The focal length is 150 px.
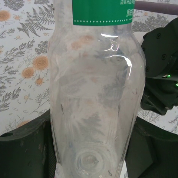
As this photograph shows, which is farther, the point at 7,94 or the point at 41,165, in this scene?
the point at 7,94

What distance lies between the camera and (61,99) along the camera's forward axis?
0.260ft

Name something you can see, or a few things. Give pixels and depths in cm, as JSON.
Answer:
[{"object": "green-banded bottle", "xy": [94, 93], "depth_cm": 7.4}]

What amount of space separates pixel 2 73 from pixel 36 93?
10.0 centimetres

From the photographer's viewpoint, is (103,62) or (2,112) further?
(2,112)

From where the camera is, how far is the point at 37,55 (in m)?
0.38

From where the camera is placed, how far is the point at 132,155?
3.71 inches

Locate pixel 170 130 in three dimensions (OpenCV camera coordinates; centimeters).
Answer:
(19.7, 10.0, 34.8)

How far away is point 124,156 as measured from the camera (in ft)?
0.35

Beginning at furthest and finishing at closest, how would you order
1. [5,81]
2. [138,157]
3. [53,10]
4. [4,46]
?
[53,10] → [4,46] → [5,81] → [138,157]

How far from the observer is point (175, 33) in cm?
14.1

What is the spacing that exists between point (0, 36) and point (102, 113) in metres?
0.43

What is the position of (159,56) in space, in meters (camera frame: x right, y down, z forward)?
(0.078, -0.035, 0.159)

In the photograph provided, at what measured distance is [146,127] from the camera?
0.09 meters

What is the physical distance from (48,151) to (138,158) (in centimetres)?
5.7

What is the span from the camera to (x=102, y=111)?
0.08m

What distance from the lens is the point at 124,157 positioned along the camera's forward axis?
0.11 metres

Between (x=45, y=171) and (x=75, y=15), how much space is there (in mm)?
93
